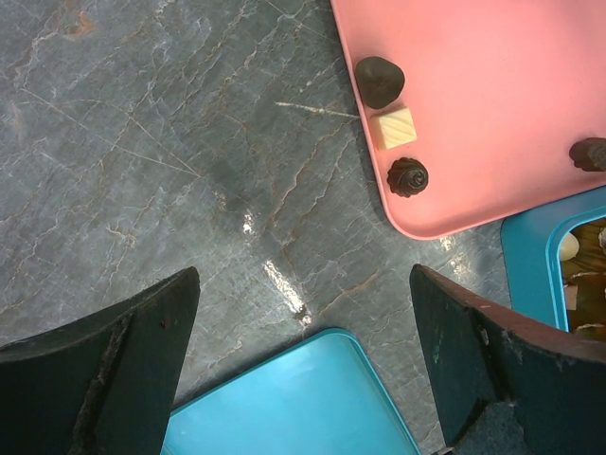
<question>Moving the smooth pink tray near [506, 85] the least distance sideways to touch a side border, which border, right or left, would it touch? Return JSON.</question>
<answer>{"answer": "right"}</answer>
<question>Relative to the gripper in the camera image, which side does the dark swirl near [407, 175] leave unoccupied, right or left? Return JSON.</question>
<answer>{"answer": "left"}</answer>
